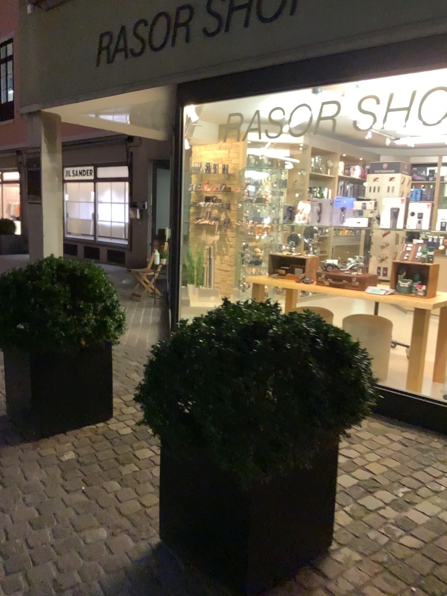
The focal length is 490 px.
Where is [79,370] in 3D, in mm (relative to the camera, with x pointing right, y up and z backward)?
(-852, -468, -2934)

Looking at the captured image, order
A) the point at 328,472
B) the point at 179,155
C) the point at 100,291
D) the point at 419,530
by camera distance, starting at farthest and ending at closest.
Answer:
1. the point at 179,155
2. the point at 100,291
3. the point at 419,530
4. the point at 328,472

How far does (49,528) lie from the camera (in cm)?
205

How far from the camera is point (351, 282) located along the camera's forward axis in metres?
4.20

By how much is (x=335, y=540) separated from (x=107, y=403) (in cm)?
168

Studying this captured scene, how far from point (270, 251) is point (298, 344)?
126 inches

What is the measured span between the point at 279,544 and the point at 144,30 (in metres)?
4.33

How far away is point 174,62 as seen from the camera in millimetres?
4242

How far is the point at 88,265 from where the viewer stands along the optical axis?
303 cm

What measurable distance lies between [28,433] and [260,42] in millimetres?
3107

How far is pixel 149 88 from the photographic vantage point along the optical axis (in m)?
4.51

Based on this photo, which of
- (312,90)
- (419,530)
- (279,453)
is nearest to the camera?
(279,453)

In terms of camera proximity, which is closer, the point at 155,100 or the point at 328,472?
the point at 328,472

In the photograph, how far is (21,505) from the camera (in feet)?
7.25

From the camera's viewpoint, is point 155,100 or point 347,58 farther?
point 155,100

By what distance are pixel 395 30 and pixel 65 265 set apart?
2.46 meters

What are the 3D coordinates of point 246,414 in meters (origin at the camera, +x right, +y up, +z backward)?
(0.07, -0.36, -1.47)

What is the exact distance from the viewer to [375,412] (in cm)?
321

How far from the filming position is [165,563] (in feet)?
6.08

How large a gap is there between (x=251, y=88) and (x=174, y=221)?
1.34 m

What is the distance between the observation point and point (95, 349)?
2977mm

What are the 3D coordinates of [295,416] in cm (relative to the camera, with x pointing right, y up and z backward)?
(22, -37, -148)
